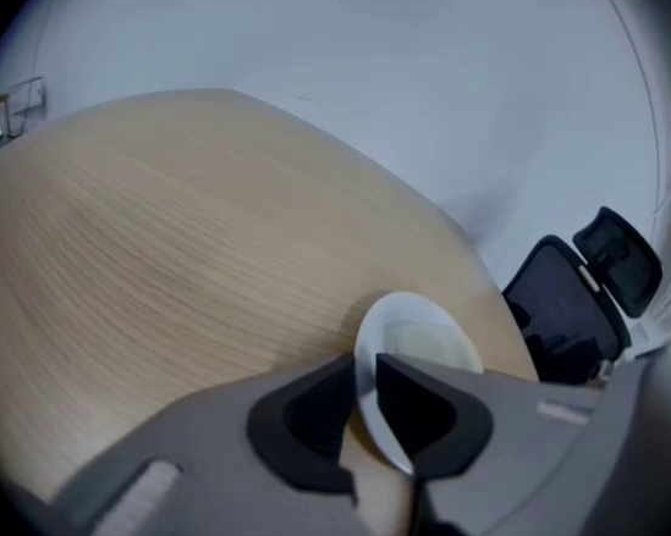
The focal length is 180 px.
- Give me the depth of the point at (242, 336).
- about 3.9 inches
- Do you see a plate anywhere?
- yes
